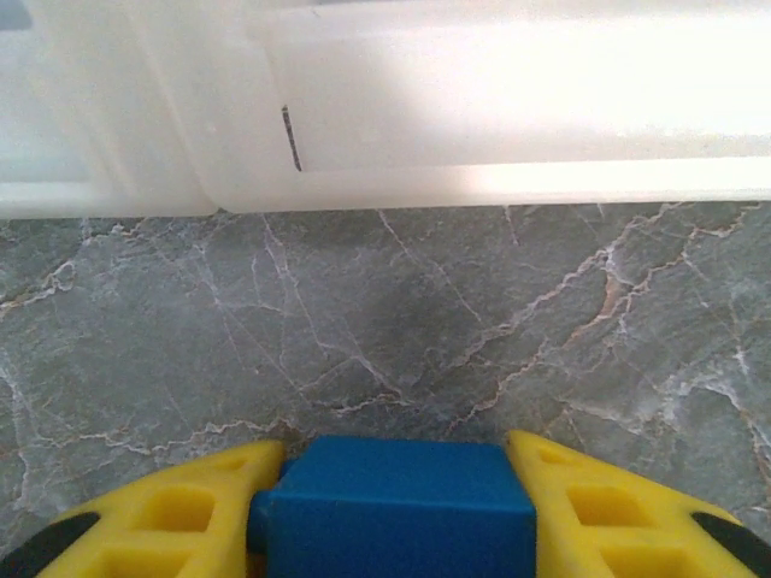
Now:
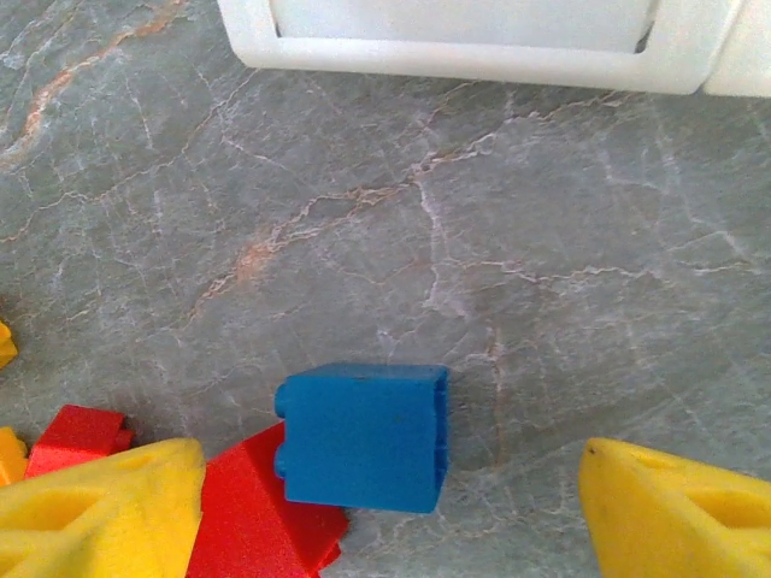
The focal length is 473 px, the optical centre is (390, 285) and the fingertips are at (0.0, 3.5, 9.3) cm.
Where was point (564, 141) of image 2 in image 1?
[157, 260]
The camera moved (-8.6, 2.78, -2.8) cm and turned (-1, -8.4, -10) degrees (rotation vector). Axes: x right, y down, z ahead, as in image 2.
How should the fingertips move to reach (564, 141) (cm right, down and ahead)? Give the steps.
In image 1: (157, 260)
Lens distortion: small
With the camera's turn undone = (157, 260) rotated by (1, 8.4, 10) degrees = (245, 221)
Parallax in x = 245 - 564 = -319 px
Pixels from centre = 245 - 390 = -145 px
Depth = (focal length × move right - pixels from centre × move ahead) / parallax = (473 × (-8.6) - (-145) × (-2.8)) / (-319) = (-4067.8 - 406) / (-319) = -4473.8 / (-319) = 14.0 cm
Right of the camera = (x - centre x) × depth / focal length = (564 - 390) × 14.0 / 473 = 5.2 cm
Down from the camera = (y - centre y) × depth / focal length = (141 - 285) × 14.0 / 473 = -4.3 cm
From the fingertips = (right, down, depth) - fingertips = (5.2, -4.3, 14.0) - (0.0, 3.5, 9.3) = (5.2, -7.8, 4.7) cm
Between the fingers? no
